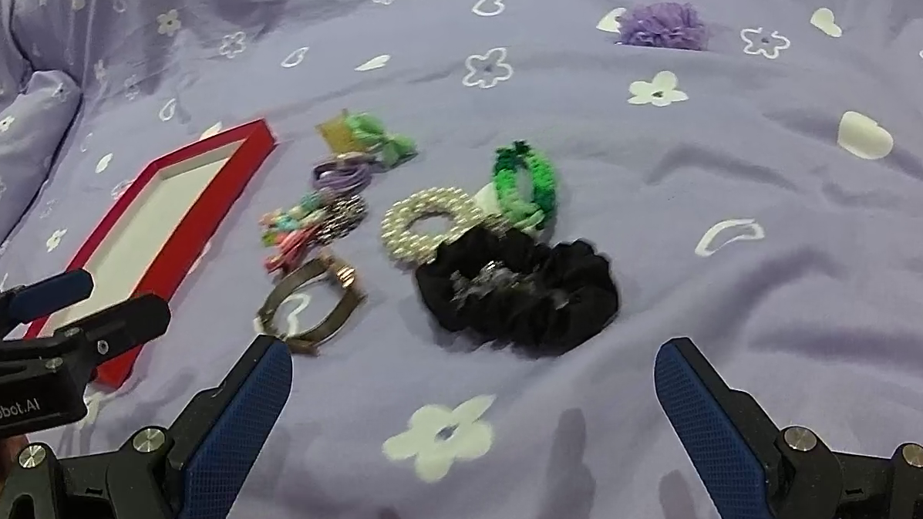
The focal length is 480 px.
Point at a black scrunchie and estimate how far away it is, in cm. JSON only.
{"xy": [560, 298], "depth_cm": 19.0}
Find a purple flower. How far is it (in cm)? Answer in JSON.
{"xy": [668, 24], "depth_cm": 33.3}
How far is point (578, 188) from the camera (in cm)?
26.8
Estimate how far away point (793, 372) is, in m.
0.146
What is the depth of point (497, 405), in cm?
16.2
